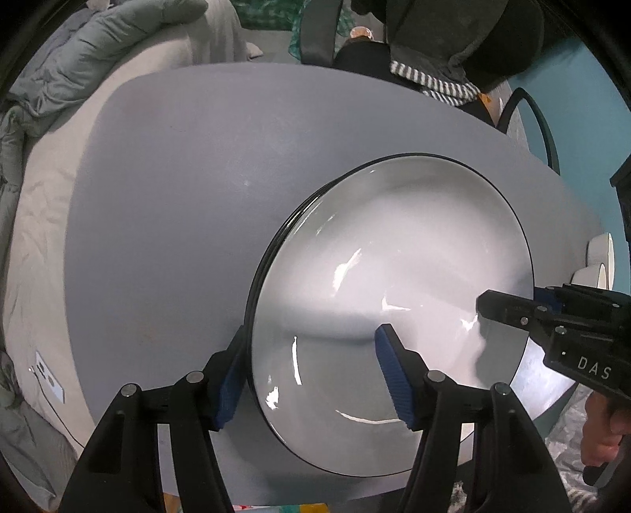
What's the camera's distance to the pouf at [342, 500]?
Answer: I'd need a view that shows the pouf, and this one doesn't.
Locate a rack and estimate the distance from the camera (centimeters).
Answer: The camera can't see the rack from here.
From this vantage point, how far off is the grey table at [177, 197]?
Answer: 13.5 cm, roughly.
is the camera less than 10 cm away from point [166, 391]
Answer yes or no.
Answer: yes
